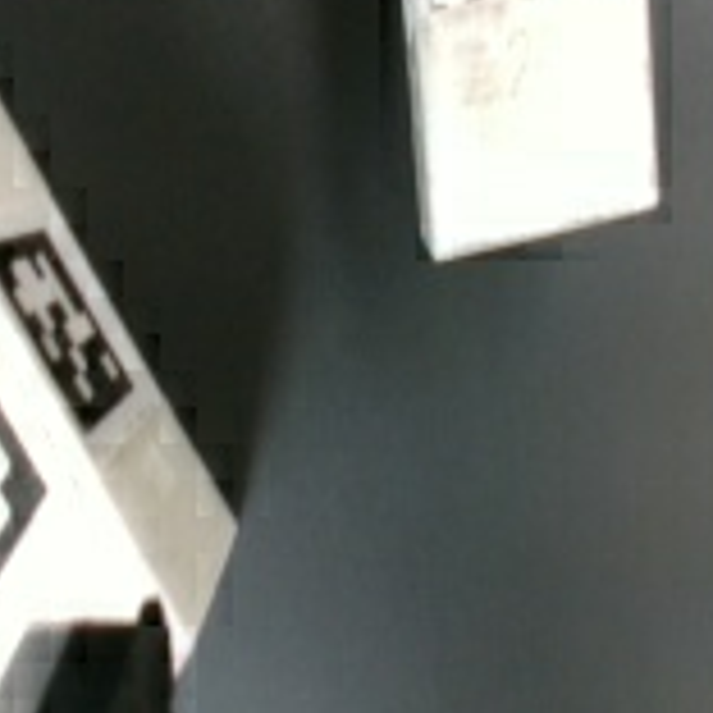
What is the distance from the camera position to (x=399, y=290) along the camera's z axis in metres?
0.125

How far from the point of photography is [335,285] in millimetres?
125

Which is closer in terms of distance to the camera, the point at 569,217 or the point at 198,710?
the point at 569,217

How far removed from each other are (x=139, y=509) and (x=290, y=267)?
0.114 feet

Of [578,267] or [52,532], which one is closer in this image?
[52,532]

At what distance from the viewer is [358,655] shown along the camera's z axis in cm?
13.1

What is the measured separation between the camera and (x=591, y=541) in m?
0.128

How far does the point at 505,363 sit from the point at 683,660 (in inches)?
1.79

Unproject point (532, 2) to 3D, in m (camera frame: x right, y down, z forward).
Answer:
(0.023, -0.026, 0.091)

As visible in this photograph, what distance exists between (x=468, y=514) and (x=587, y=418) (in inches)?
0.92

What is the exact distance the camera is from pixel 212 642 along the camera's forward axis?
132mm

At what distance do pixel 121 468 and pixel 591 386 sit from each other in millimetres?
77

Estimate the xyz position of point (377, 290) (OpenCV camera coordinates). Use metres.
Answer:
(0.004, -0.006, 0.125)

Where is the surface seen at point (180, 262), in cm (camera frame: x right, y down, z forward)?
(-3.0, -0.9, 12.6)

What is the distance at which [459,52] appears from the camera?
0.301 feet

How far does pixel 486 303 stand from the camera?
0.125 m

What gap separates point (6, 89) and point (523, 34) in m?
0.086

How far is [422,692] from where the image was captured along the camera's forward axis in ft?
0.430

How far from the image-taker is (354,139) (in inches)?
4.85

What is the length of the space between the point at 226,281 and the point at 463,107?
5.1cm

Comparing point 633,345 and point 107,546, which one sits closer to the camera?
point 107,546
